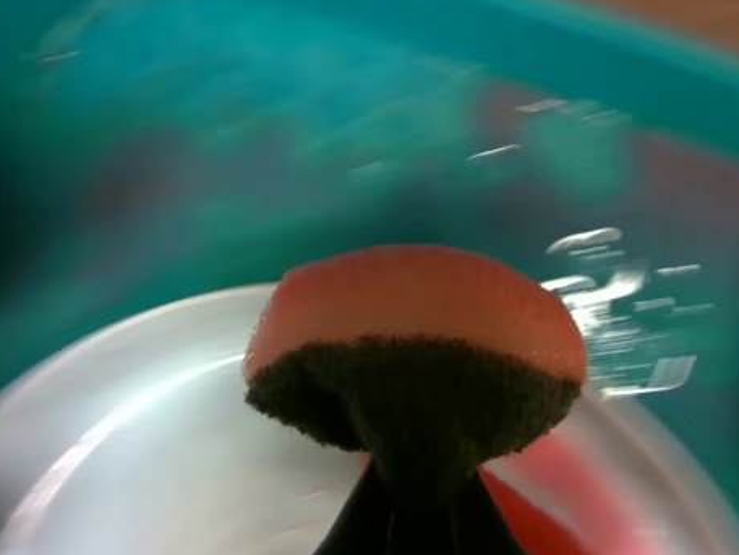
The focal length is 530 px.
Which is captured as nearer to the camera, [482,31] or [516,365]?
[516,365]

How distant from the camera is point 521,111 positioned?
0.409 ft

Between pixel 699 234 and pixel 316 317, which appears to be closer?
pixel 316 317

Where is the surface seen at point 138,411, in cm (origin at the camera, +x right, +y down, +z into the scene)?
(-5.2, 3.0, 12.4)

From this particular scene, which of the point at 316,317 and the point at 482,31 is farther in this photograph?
the point at 482,31

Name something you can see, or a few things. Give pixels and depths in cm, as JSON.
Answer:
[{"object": "sponge", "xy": [417, 338], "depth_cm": 7.0}]

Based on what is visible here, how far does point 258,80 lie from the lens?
0.441ft

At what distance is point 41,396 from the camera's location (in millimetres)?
132

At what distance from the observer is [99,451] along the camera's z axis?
0.124m

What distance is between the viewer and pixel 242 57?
13.5 cm

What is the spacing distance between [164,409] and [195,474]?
0.053 feet

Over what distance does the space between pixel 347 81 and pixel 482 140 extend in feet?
0.120

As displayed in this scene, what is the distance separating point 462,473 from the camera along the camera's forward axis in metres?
0.074

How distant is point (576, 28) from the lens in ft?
0.382

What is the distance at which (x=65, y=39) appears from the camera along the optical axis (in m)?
0.142

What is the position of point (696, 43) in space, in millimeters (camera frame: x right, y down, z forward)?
(80, -58, 121)

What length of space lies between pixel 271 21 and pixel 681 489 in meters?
0.149
